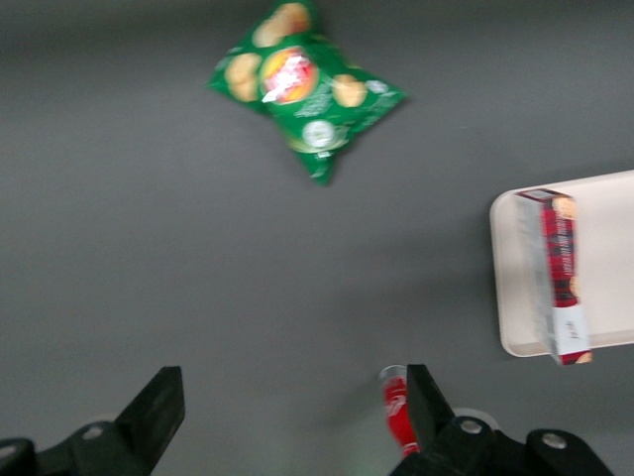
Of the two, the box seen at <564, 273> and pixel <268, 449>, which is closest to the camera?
the box seen at <564, 273>

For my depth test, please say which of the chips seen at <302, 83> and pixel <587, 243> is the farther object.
pixel <587, 243>

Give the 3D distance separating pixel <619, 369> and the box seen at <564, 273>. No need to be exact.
235 mm

